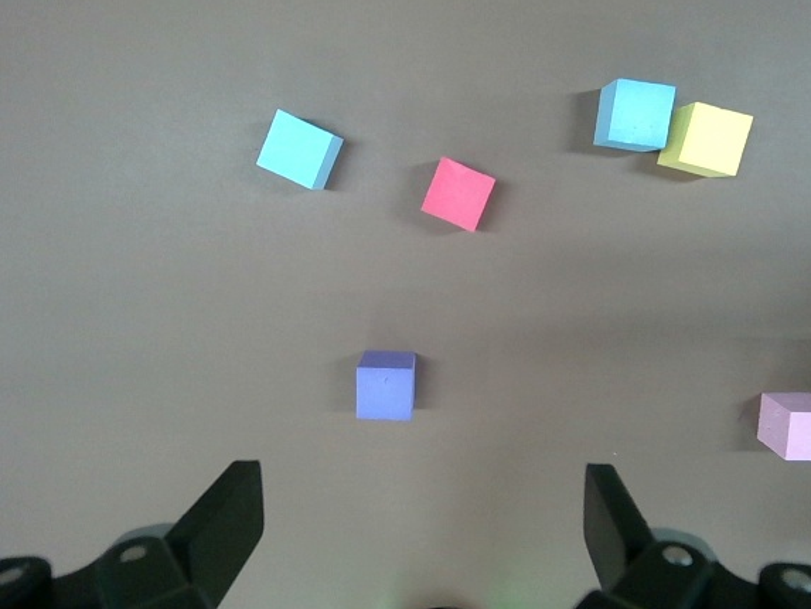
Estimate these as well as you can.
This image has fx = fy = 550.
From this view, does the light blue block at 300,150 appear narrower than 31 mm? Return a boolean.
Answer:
False
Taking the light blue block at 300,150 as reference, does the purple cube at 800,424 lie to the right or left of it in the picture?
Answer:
Right
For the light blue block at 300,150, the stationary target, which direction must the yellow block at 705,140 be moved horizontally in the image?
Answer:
Left
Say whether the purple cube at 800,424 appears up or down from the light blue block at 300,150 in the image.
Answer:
Down
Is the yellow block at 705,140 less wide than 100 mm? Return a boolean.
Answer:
True
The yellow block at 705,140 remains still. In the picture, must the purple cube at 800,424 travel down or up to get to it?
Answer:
Up
